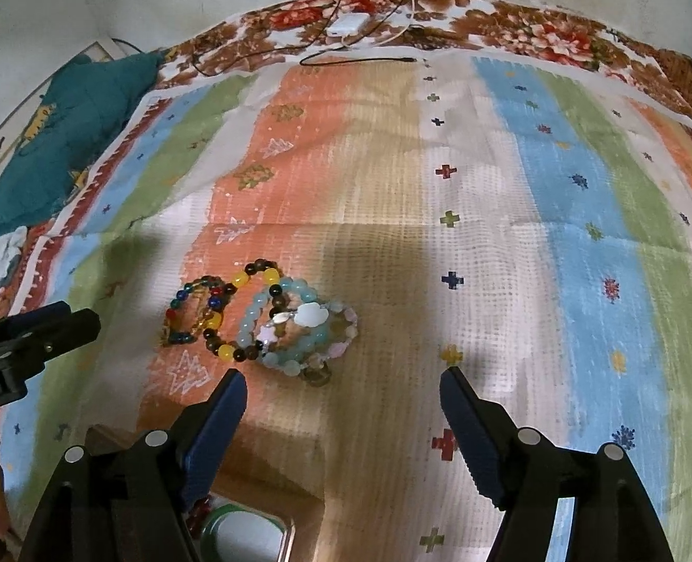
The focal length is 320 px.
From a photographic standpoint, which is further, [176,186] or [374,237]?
[176,186]

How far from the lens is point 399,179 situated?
0.923ft

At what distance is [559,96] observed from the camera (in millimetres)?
348

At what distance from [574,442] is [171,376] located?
0.295 metres

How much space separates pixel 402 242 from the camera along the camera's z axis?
0.809 ft

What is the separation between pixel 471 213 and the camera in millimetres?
247

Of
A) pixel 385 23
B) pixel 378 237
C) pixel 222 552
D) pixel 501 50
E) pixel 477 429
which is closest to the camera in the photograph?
pixel 477 429

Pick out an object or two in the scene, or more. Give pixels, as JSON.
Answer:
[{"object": "pale blue bead bracelet", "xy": [274, 334]}]

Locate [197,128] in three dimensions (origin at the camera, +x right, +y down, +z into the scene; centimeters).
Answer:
(-23.3, -24.3, 42.2)

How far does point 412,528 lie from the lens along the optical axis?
13.7 cm

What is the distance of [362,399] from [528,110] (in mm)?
407

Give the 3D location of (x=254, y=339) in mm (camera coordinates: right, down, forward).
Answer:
(-66, 42, 220)

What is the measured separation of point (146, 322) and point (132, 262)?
9.1 cm

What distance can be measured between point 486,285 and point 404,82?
0.344m

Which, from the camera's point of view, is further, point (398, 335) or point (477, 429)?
point (398, 335)

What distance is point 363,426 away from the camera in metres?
0.180

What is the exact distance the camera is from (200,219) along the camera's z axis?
0.302 metres

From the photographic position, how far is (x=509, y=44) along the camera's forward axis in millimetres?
451
